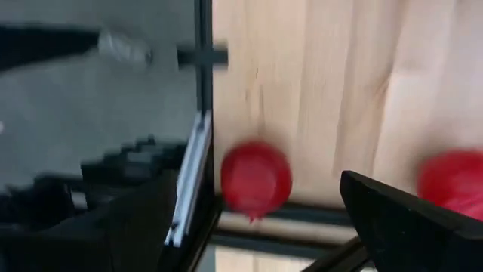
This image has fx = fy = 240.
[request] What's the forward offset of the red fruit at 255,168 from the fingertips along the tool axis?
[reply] 0.120 m.
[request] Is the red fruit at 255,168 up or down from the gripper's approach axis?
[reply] Down.
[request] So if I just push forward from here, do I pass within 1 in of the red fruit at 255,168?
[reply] No.
